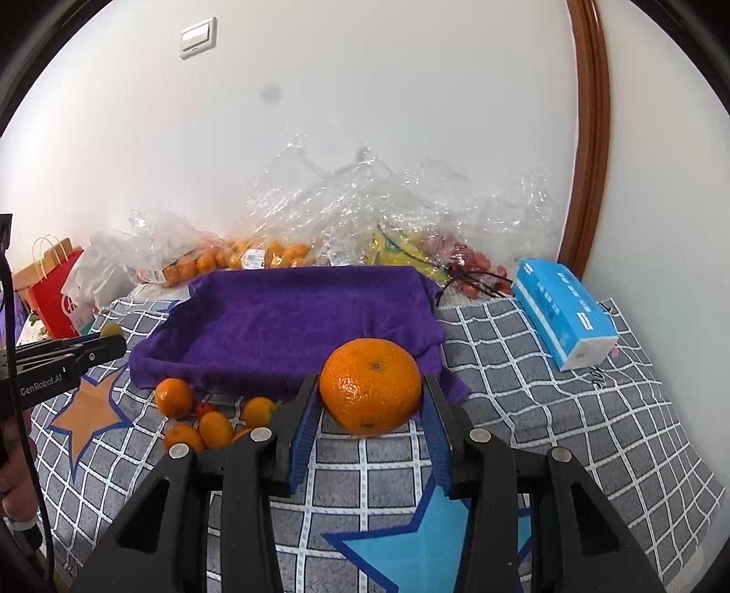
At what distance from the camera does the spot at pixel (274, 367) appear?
Somewhere near 293 mm.
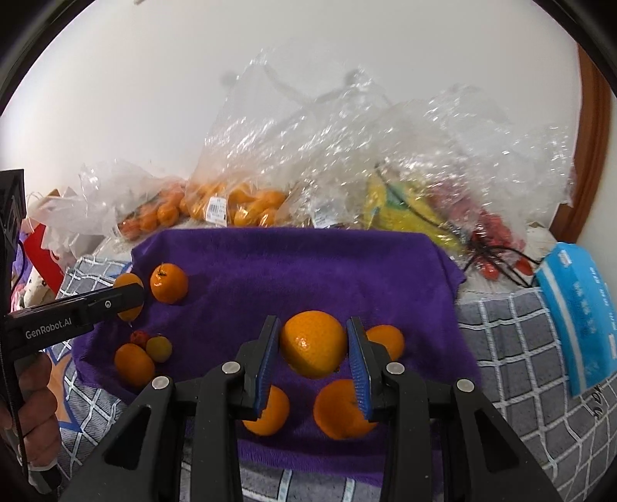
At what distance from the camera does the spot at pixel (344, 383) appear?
Somewhere near 135 mm.
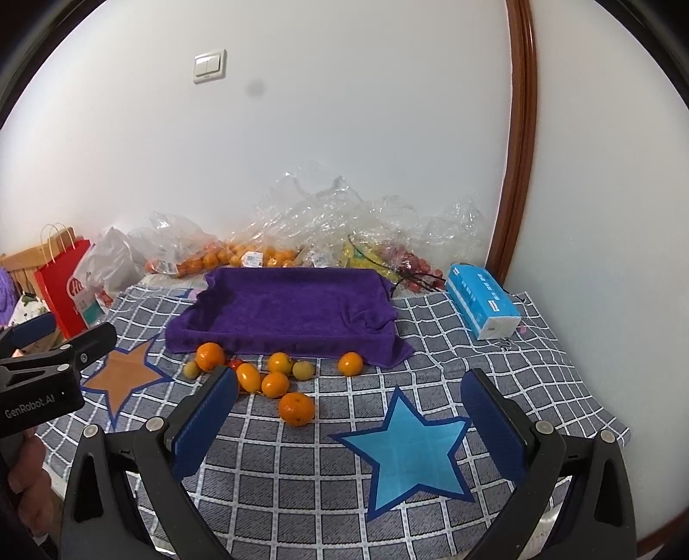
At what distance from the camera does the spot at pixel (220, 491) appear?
Somewhere near 193 mm.
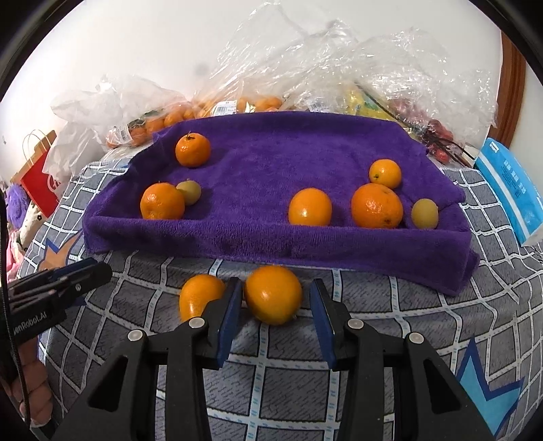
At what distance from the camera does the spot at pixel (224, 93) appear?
Somewhere near 304 mm.
